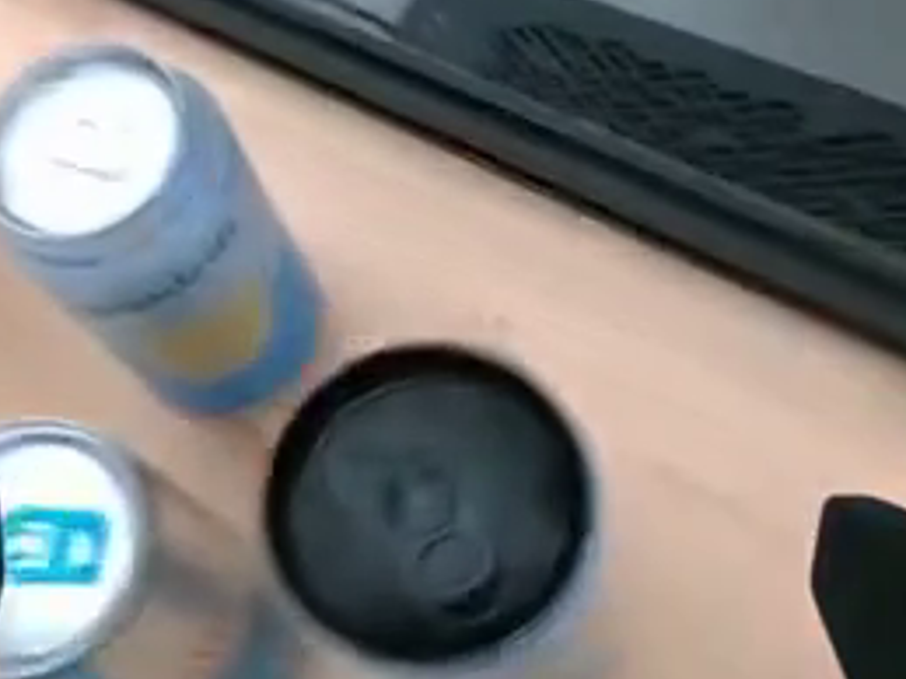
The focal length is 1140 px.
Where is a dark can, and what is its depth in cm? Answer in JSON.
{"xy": [432, 498], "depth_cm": 18.6}
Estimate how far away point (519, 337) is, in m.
0.357
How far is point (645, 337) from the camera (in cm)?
34.7
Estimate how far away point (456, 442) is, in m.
0.188
